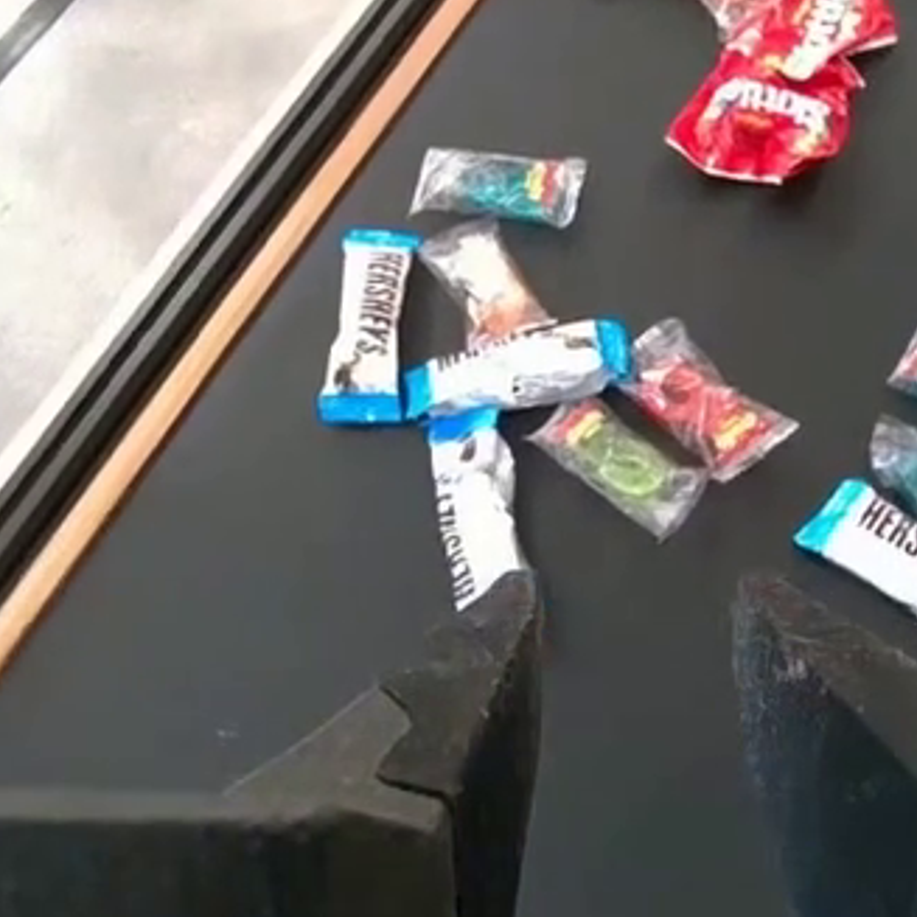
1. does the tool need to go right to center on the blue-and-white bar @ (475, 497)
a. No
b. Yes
a. No
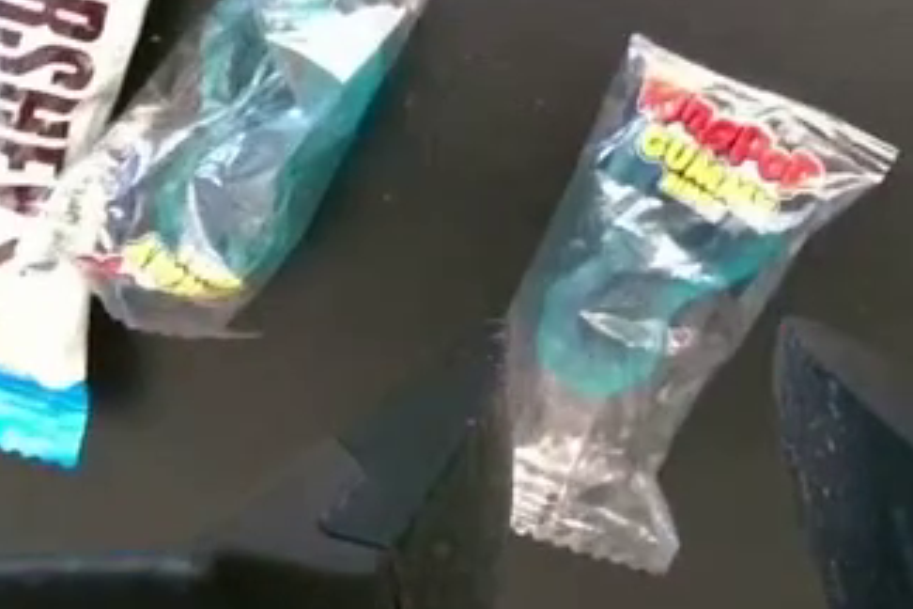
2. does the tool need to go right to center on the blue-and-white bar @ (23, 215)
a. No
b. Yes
a. No
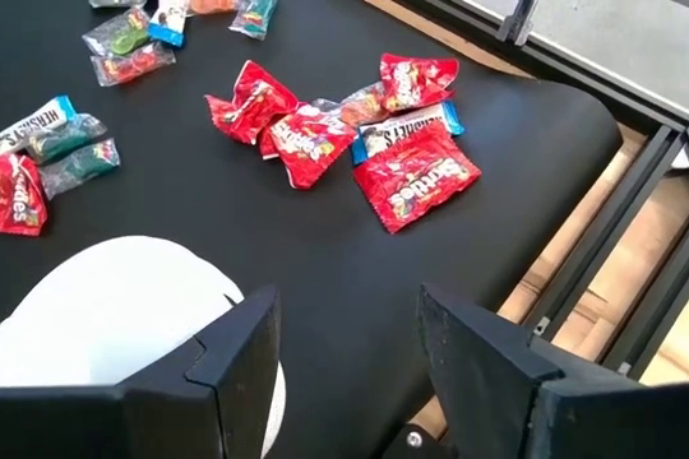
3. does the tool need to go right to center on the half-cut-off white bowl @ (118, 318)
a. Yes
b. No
b. No
